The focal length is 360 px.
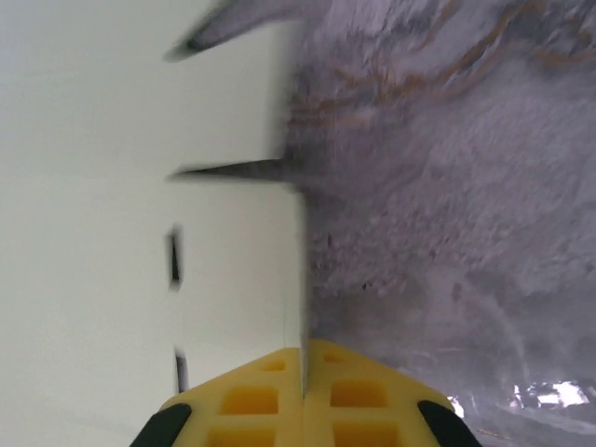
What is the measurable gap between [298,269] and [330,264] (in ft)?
0.033

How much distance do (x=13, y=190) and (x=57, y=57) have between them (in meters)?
0.058

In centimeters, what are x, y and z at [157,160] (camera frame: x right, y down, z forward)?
(-5.1, -2.3, 13.0)

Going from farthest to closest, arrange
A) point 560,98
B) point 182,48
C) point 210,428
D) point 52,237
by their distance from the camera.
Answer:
point 52,237, point 182,48, point 560,98, point 210,428

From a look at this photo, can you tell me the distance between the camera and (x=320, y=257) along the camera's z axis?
11.7cm

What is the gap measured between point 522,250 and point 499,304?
1.7 cm

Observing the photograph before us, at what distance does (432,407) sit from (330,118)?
84 millimetres

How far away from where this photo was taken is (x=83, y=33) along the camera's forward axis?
0.445 feet

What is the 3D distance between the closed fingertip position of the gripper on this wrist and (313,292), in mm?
28

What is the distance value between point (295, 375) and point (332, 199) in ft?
0.189

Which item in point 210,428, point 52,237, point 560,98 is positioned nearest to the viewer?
point 210,428

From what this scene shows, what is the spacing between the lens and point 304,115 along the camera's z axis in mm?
115

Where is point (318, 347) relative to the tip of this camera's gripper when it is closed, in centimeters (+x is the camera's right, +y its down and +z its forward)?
(0.4, -0.6, -0.7)

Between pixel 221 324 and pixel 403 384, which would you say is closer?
pixel 403 384

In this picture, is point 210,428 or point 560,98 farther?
point 560,98

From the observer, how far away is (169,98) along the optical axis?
0.127 metres

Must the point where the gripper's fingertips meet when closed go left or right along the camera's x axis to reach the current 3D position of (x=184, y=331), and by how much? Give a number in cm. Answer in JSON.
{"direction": "left", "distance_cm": 4.2}

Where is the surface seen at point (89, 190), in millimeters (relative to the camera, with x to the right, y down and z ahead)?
(-81, -13, 139)

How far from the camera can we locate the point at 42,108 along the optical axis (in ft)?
0.469

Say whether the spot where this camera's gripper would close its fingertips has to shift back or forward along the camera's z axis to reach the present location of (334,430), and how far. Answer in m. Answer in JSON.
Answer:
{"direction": "back", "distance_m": 0.037}

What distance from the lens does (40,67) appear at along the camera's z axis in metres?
0.142

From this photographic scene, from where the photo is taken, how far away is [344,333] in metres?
0.116

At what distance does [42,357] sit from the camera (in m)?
0.154

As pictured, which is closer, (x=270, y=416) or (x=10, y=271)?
(x=270, y=416)

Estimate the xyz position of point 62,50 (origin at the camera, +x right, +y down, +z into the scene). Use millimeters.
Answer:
(-91, -67, 139)

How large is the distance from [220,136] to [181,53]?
32mm

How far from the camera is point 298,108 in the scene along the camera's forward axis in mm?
116
